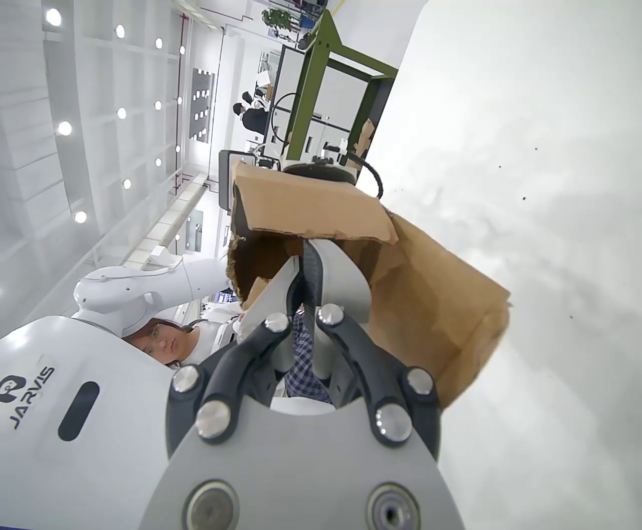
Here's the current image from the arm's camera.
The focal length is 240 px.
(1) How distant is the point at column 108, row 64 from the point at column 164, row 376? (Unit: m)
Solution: The distance is about 5.389 metres.
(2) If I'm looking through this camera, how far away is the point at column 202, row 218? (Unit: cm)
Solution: Roughly 607.8 centimetres from the viewpoint.
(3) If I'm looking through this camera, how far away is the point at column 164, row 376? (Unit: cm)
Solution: About 36.9 centimetres from the camera.
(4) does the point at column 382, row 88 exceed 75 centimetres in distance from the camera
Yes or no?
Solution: yes
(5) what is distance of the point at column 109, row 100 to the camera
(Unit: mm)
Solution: Looks like 3688 millimetres.
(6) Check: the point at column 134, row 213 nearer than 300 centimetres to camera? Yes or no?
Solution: no
